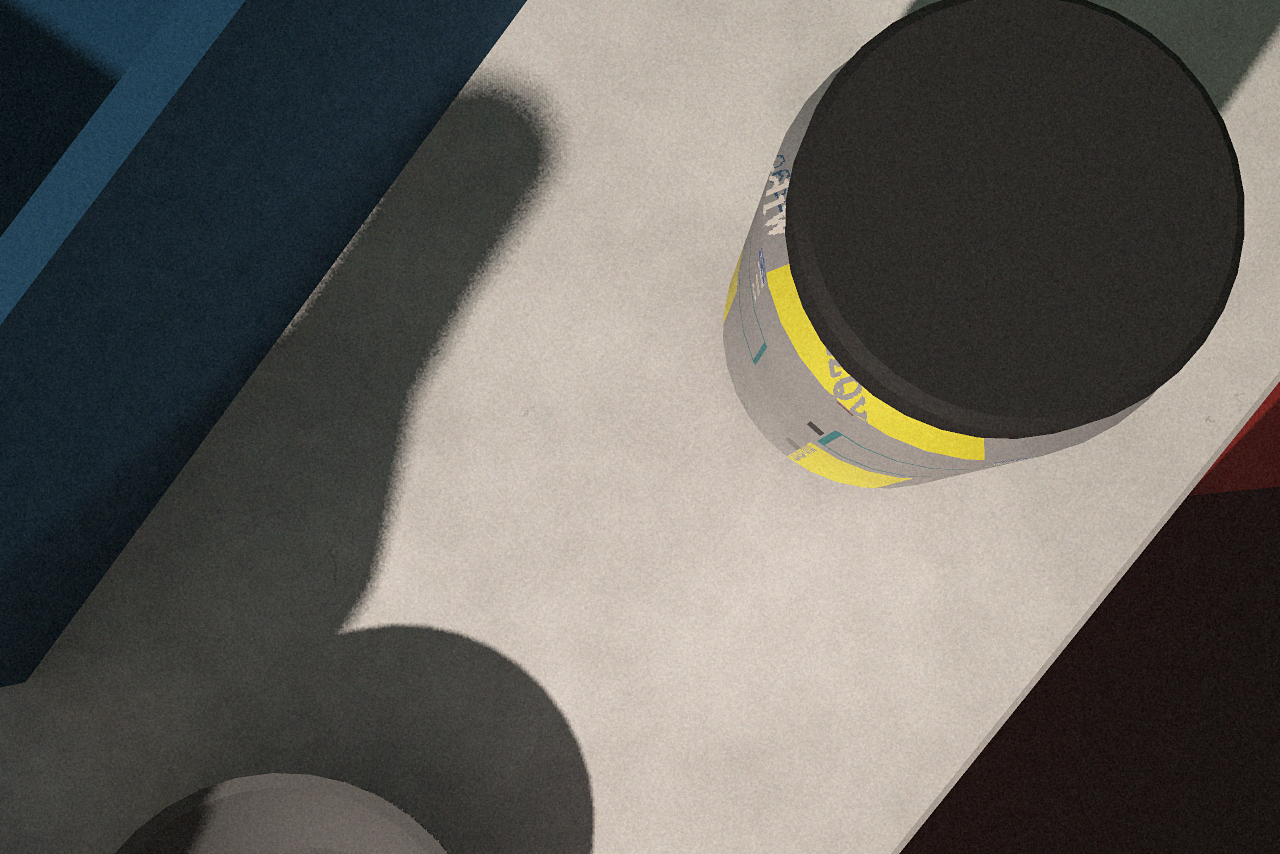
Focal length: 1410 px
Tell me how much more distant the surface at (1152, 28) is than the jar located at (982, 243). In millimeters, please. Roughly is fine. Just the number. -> 134
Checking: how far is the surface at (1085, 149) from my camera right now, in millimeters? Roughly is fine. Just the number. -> 209
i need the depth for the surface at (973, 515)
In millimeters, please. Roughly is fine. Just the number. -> 330
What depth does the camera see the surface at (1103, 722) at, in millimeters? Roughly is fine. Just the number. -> 1000
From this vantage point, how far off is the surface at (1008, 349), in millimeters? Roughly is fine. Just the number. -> 206
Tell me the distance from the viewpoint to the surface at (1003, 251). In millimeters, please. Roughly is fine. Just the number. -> 207
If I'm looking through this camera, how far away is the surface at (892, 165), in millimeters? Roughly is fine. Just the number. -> 208
